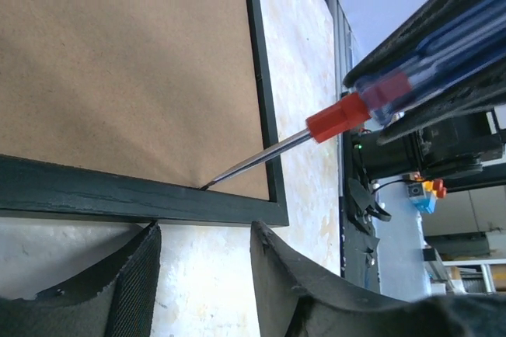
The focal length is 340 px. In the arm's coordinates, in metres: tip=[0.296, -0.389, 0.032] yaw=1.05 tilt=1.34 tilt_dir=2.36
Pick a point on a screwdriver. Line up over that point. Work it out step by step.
Screwdriver: pixel (486, 33)
Going straight down, the gripper lands at: (171, 236)
Offset right in the picture ≈ 0.006 m
Offset up in the picture ≈ 0.045 m
Picture right, in the arm's axes = (cos(yaw), sin(yaw)) = (cos(1.05), sin(1.05)) = (0.498, 0.867)
Picture up, in the arm's axes = (-sin(yaw), cos(yaw)) = (-0.867, 0.498)
Move = offset right × picture right + offset up × picture up = 0.006 × (0.498, 0.867) + 0.045 × (-0.867, 0.498) = (-0.036, 0.028) m
Target = tip + move = (0.296, -0.389) + (-0.036, 0.028) = (0.260, -0.361) m
Length of the move = √((-0.036)² + 0.028²) = 0.046 m
Lined up before moving (within 0.02 m)? 0.046 ≥ 0.02, so no
